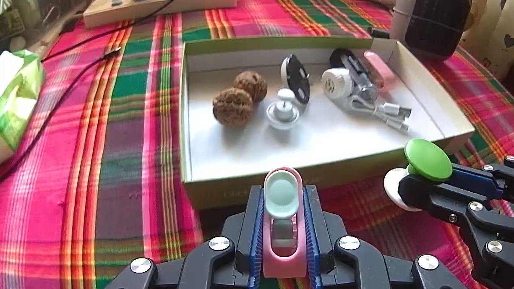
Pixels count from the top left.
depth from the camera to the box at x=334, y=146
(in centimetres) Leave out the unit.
19.9
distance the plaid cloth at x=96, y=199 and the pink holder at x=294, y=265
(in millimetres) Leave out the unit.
142
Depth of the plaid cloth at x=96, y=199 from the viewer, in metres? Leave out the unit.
0.140
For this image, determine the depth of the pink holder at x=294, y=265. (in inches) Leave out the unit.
3.6
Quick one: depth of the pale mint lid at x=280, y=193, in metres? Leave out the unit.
0.107
